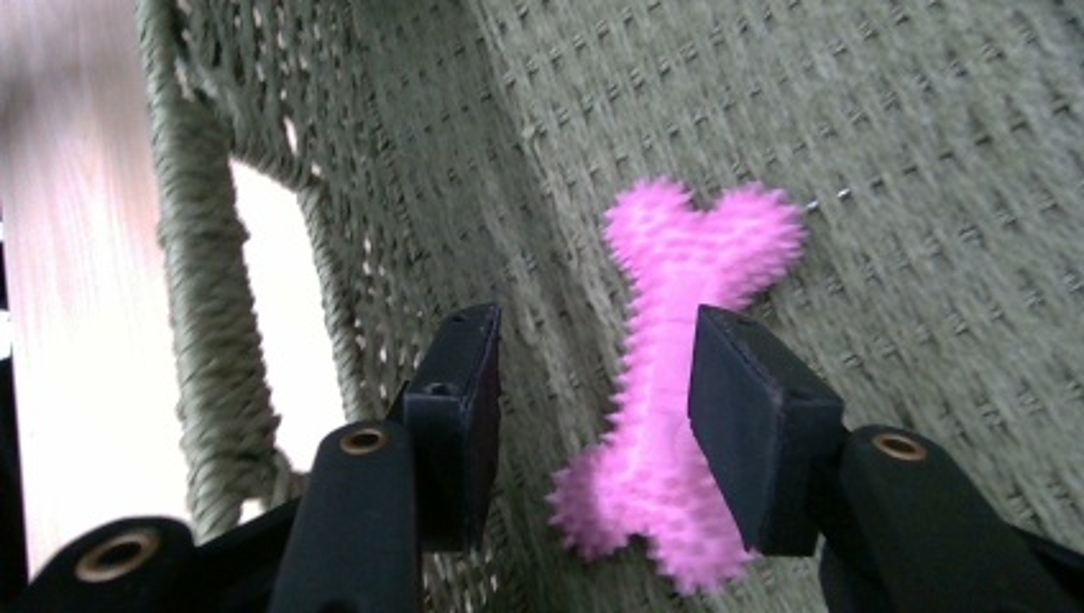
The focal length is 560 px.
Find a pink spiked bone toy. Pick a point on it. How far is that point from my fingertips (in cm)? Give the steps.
Where the fingertips would meet: at (585, 338), depth ≈ 11.2 cm
Pink spiked bone toy: at (699, 256), depth ≈ 16.1 cm
Forward = object depth − fingertip depth = 16.1 − 11.2 = 4.9 cm
Right of the fingertips ≈ 3.7 cm
Down from the fingertips ≈ -2.1 cm
Distance = √(forward² + right² + down²) = √(4.9² + 3.7² + (-2.1)²) = 6.5 cm
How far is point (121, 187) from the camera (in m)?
0.30
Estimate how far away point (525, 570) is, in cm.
18.5
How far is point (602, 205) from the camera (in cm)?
20.4
